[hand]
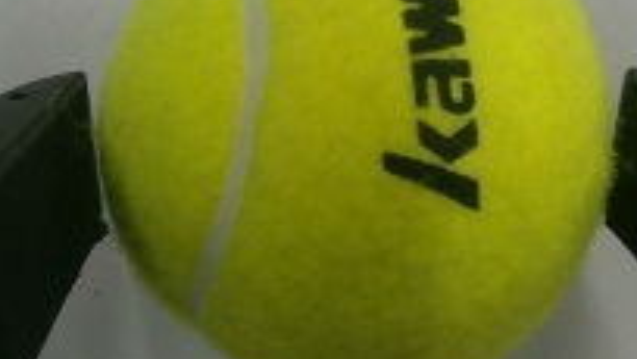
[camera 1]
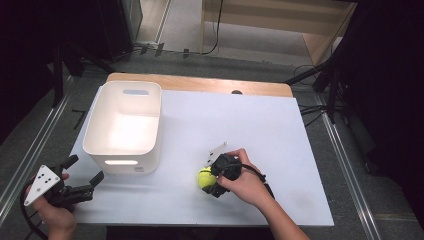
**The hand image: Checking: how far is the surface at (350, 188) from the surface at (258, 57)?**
1.6cm

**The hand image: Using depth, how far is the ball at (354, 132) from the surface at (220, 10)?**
2.0cm

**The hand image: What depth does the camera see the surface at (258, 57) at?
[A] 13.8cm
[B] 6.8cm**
B

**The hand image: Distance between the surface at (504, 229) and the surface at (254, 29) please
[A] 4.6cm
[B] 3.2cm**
B

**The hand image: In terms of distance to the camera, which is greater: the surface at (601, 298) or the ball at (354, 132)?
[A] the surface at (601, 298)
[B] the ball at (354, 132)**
A

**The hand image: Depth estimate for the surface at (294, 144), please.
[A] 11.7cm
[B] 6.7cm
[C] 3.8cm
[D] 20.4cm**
B

